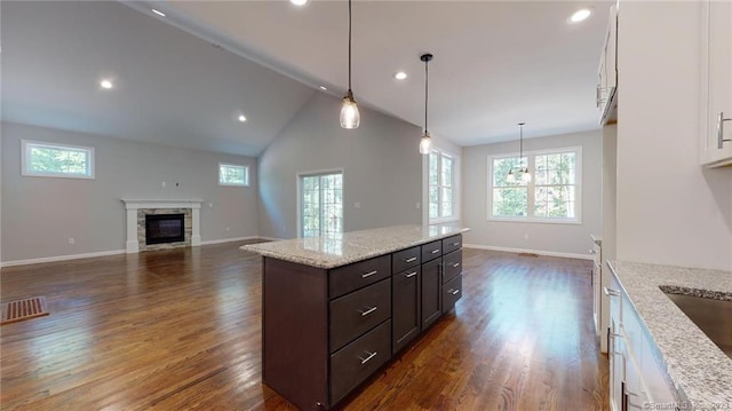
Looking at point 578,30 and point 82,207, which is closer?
point 578,30

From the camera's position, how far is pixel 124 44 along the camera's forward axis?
15.0ft

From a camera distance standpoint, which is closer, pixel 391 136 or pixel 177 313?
pixel 177 313

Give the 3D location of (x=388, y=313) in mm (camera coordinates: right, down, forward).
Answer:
(155, 747, 2074)

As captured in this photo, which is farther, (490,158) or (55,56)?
(490,158)

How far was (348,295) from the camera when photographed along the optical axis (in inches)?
67.2

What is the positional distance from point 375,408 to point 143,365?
1.72 metres

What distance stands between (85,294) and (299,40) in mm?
4061

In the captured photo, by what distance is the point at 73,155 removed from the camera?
6.16 metres

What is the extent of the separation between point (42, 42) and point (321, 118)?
15.4 ft

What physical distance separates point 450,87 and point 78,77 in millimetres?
5891

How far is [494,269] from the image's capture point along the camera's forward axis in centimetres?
516

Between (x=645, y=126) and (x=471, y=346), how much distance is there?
1.94 m

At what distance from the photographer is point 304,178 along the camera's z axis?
26.4 feet

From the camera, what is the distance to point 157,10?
284 cm

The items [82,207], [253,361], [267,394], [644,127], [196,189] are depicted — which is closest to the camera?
[644,127]

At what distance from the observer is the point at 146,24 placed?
4379mm

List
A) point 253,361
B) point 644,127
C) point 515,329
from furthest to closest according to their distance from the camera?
point 515,329 > point 253,361 > point 644,127

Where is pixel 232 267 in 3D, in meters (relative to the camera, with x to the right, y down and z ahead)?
(-2.37, 1.10, 5.32)

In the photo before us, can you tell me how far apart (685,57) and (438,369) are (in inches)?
88.4

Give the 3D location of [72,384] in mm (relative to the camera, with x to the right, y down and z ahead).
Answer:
(-1922, 1169, 1957)

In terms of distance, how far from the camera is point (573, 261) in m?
5.82

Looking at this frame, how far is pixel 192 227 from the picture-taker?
7.88 metres
